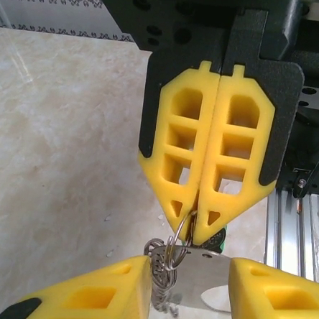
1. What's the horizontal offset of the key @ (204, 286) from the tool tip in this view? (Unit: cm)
right 0.6 centimetres
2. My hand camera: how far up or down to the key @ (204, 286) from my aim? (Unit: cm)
down 3.4 centimetres
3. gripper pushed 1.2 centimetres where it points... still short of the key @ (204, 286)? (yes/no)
yes
